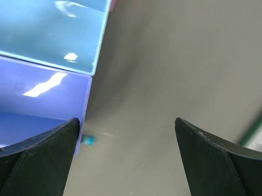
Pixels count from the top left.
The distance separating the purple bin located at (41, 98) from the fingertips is 4 in.
